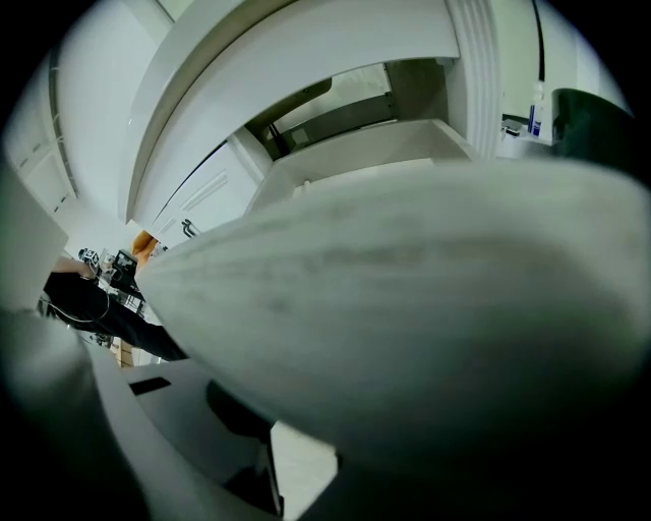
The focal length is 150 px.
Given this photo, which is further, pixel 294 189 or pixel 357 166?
pixel 294 189

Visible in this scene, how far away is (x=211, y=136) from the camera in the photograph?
0.152 metres

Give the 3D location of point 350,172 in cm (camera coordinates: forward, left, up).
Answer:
(21.6, -4.4, 14.0)

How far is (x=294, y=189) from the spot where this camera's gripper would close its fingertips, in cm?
24.2

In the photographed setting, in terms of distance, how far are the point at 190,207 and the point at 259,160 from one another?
22.1cm

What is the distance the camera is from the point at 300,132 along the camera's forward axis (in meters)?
0.481

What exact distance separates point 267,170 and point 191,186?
0.543 ft

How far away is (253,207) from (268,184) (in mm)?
50

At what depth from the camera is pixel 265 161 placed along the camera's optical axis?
0.230m

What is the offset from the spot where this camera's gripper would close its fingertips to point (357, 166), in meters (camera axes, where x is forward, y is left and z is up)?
(0.100, -0.060, 0.199)

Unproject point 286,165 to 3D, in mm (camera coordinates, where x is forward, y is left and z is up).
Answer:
(227, 59, 162)

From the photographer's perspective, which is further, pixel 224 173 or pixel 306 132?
pixel 306 132

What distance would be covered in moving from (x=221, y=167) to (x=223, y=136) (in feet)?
0.181

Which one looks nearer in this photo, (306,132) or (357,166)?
(357,166)

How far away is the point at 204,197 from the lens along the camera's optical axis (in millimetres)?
258

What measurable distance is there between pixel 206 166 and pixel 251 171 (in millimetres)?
83

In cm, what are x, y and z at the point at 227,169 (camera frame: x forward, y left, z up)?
(20.2, 15.2, 15.0)

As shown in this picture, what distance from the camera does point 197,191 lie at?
24.5cm

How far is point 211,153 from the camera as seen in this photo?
17.8cm

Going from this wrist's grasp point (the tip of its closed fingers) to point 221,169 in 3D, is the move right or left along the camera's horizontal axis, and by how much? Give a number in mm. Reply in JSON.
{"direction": "left", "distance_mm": 158}

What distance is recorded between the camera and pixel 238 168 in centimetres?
20.1

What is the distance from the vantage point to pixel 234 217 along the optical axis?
303 mm

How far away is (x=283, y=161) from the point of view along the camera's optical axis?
0.730 feet

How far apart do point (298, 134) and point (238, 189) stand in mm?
446
